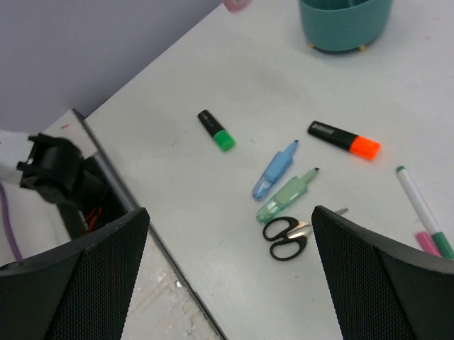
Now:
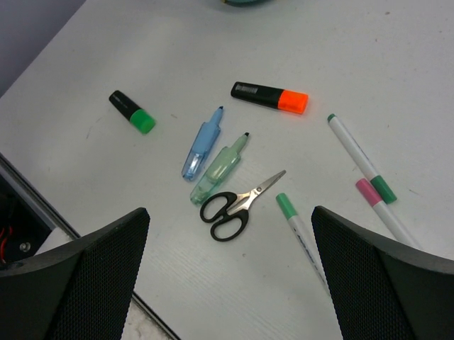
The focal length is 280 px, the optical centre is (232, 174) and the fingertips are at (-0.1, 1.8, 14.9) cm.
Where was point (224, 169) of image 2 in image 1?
[291, 196]
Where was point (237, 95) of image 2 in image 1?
[313, 133]
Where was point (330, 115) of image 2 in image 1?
[399, 166]
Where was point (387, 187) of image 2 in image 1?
[448, 245]
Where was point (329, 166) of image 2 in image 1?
[391, 213]
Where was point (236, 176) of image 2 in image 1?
[301, 204]
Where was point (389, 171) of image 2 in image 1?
[451, 230]
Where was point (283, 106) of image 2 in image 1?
[355, 150]
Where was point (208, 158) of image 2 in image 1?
[277, 184]
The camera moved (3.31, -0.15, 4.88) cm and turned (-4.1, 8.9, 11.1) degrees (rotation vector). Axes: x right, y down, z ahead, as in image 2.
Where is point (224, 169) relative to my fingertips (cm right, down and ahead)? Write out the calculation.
In image 1: (291, 196)
Lens distortion: small
Corrected for the turn = (291, 196) rotated by (4.1, -8.9, -11.1) degrees = (248, 168)
Disparity in x = 248 - 224 = 24 px
Pixels from centre = 248 - 232 = 16 px
Depth = (focal length * move right - pixels from centre * move ahead) / disparity = (280 * 3.31 - 16 * 4.88) / 24 = (926.8 - 78.08) / 24 = 848.72 / 24 = 35.4 cm
Right of the camera = (x - centre x) * depth / focal length = (224 - 232) * 35.4 / 280 = -1.0 cm
Down from the camera = (y - centre y) * depth / focal length = (169 - 174) * 35.4 / 280 = -0.6 cm
From the fingertips = (right, down, depth) - fingertips = (-1.0, -0.6, 35.4) - (-0.1, 1.8, 14.9) = (-0.9, -2.4, 20.5) cm
Between the fingers? no
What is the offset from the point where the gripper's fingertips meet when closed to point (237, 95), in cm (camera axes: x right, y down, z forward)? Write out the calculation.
In image 1: (313, 133)
Lens distortion: small
Corrected for the turn = (313, 133) rotated by (4.1, -8.9, -11.1) degrees = (258, 103)
Disparity in x = 258 - 237 = 21 px
Pixels from centre = 258 - 232 = 26 px
Depth = (focal length * move right - pixels from centre * move ahead) / disparity = (280 * 3.31 - 26 * 4.88) / 21 = (926.8 - 126.88) / 21 = 799.92 / 21 = 38.1 cm
Right of the camera = (x - centre x) * depth / focal length = (237 - 232) * 38.1 / 280 = 0.7 cm
Down from the camera = (y - centre y) * depth / focal length = (95 - 174) * 38.1 / 280 = -10.7 cm
From the fingertips = (right, down, depth) - fingertips = (0.7, -10.7, 38.1) - (-0.1, 1.8, 14.9) = (0.8, -12.5, 23.2) cm
Between the fingers? no
